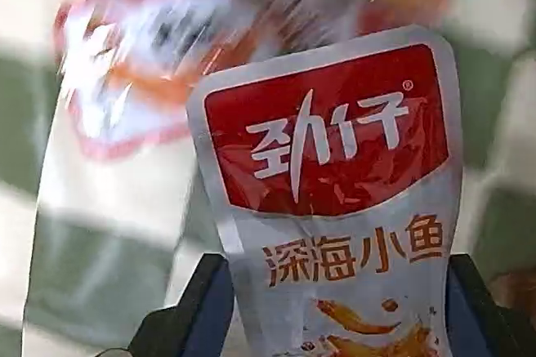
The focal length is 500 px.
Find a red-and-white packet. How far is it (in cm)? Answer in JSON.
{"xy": [331, 151], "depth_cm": 11.6}
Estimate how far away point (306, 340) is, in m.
0.130
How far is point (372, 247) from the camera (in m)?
0.122
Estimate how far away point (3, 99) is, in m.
0.210
